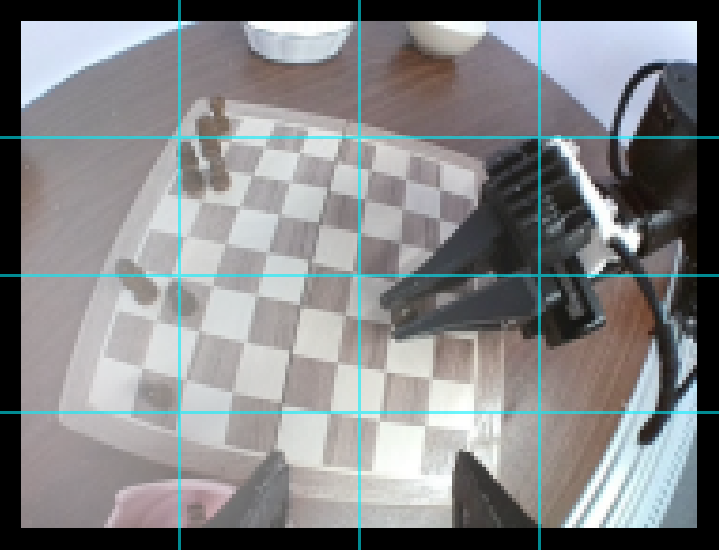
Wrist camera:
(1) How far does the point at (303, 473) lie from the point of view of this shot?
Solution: Depth: 17.8 cm.
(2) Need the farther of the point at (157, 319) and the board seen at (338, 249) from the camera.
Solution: The board seen at (338, 249), by depth.
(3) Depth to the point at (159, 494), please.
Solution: About 15.2 cm from the camera.
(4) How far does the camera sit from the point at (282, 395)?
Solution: Maybe 19.4 cm.
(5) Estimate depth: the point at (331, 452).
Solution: About 18.6 cm from the camera.
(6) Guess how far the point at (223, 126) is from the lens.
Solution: Depth: 25.6 cm.
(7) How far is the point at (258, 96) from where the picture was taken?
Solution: The camera is 31.9 cm from the point at (258, 96).
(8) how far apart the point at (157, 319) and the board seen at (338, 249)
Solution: Best guess: 12.7 cm.
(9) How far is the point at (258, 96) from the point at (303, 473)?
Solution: roughly 34.0 cm
